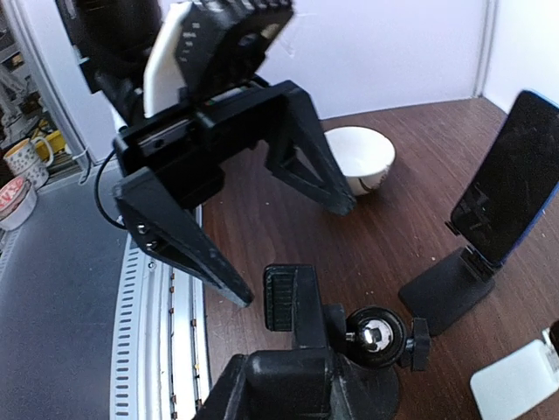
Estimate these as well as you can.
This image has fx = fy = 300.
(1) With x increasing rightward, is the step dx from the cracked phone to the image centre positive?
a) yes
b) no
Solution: b
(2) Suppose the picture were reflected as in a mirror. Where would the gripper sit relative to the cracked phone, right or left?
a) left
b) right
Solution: b
